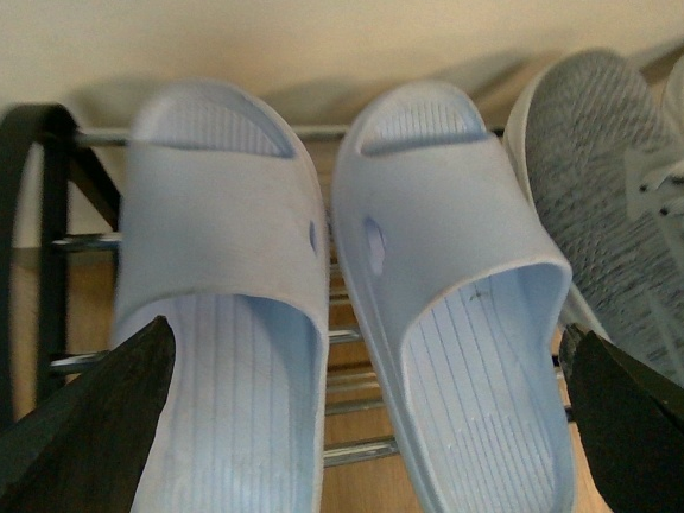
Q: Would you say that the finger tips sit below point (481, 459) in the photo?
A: No
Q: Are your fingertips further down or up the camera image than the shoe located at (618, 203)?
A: Down
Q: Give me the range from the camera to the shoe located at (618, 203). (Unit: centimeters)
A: About 23 cm
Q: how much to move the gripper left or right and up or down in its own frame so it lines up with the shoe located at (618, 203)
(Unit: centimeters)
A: 14 cm to the right, 3 cm down
